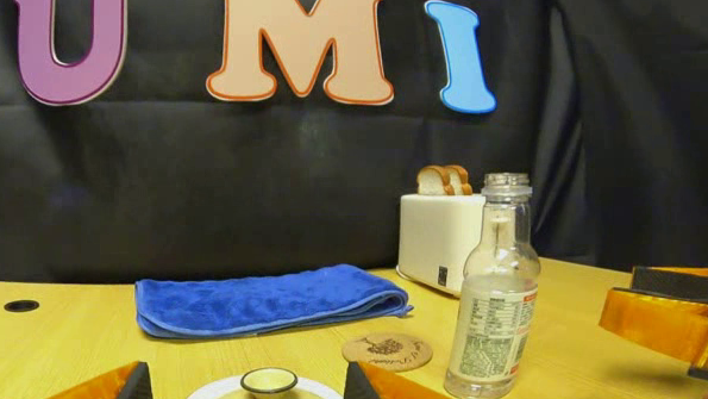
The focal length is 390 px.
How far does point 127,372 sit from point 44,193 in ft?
1.745

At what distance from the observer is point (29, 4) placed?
39.7cm

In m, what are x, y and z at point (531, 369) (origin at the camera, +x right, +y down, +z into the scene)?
(0.181, 0.174, 0.303)

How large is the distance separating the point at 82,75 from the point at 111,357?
1.561ft

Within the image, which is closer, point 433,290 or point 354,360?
point 354,360

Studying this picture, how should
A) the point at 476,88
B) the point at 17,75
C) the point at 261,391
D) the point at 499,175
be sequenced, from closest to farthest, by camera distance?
the point at 261,391 → the point at 499,175 → the point at 17,75 → the point at 476,88

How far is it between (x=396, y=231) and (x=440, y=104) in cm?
29.1

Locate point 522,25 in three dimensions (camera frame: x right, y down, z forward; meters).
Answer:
(0.476, -0.495, 0.836)

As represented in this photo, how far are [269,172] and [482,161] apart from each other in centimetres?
42.9

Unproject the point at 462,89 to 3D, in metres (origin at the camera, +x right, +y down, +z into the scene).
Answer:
(0.230, -0.245, 0.727)

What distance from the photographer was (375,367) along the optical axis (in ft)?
0.472

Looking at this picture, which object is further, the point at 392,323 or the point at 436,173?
the point at 436,173

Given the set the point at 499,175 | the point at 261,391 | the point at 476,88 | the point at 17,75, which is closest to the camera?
the point at 261,391

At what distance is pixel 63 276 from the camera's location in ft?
1.572

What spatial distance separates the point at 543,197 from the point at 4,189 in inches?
44.06

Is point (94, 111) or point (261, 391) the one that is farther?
point (94, 111)

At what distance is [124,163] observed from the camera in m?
0.508

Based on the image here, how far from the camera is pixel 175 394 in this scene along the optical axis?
242 millimetres

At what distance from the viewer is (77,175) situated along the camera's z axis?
479 mm

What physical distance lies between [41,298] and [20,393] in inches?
12.00

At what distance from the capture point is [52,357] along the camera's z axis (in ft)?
0.832

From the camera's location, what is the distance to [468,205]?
52.3 centimetres

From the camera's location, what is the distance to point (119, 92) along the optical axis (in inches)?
19.12
